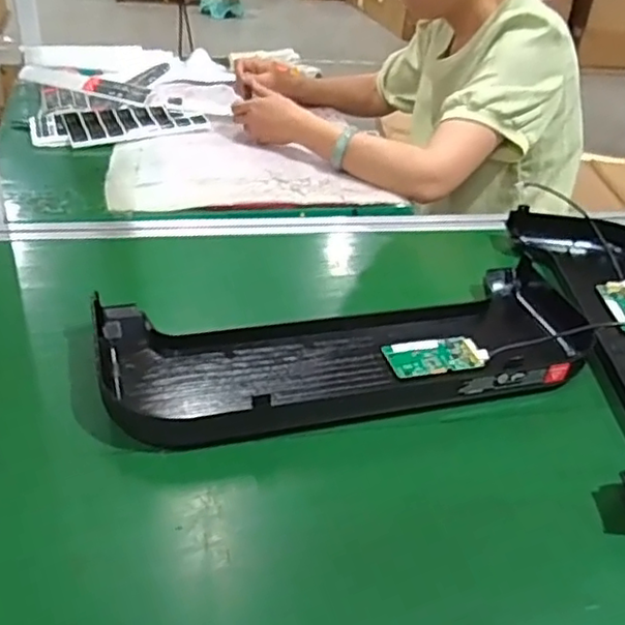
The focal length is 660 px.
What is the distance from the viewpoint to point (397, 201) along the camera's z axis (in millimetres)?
960

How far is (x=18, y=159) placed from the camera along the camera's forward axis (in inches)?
39.48

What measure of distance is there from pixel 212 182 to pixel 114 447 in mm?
509

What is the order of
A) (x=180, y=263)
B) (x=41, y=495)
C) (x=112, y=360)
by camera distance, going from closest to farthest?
(x=41, y=495)
(x=112, y=360)
(x=180, y=263)

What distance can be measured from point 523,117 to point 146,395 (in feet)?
2.291

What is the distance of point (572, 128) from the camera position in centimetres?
106.5

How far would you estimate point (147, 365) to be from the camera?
2.062 ft

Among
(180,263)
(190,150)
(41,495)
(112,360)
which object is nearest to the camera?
(41,495)

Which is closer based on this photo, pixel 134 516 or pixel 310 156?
pixel 134 516

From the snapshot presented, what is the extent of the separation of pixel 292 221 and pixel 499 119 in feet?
1.114

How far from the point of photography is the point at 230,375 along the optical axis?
62.2 centimetres

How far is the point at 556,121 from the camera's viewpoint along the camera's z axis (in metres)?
1.036

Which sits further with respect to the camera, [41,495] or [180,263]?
[180,263]

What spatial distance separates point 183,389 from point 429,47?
897 mm

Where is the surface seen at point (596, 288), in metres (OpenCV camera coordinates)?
(0.350, -0.030, 0.815)

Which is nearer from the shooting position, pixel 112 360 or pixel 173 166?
pixel 112 360

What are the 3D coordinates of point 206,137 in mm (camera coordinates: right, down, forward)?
(-178, -294, 1111)

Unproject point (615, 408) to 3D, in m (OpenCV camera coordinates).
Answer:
(0.295, 0.093, 0.646)

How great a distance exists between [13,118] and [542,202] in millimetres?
912

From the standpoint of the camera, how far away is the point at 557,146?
1069 millimetres

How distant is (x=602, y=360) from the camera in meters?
0.685

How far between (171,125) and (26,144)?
0.757ft

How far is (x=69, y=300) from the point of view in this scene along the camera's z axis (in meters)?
0.723
